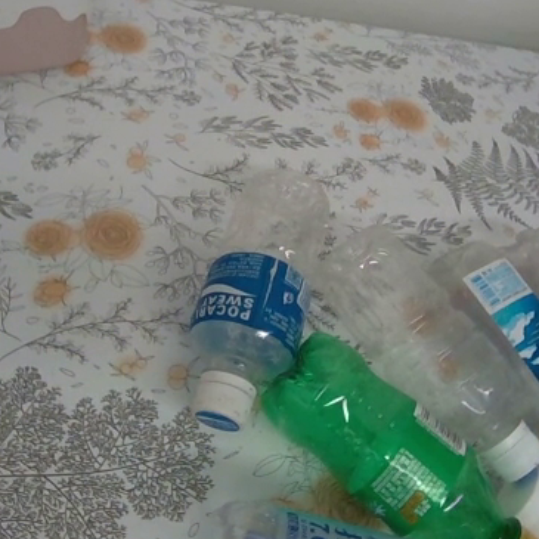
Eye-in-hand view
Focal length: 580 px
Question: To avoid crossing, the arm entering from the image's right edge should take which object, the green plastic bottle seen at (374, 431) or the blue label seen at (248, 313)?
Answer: the green plastic bottle

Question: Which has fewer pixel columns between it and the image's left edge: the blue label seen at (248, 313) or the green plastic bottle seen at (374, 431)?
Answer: the blue label

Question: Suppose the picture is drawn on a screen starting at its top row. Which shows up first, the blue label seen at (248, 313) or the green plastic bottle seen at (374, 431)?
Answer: the blue label

